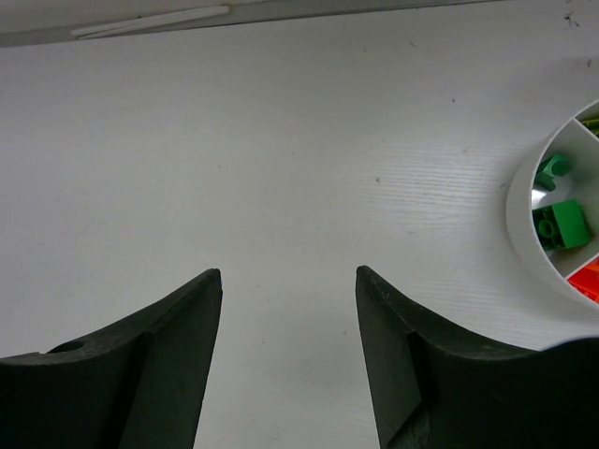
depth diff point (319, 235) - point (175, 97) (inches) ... -2
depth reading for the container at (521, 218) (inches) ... 10
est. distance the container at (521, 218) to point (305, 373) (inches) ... 10
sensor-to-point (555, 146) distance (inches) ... 10
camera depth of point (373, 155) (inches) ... 14
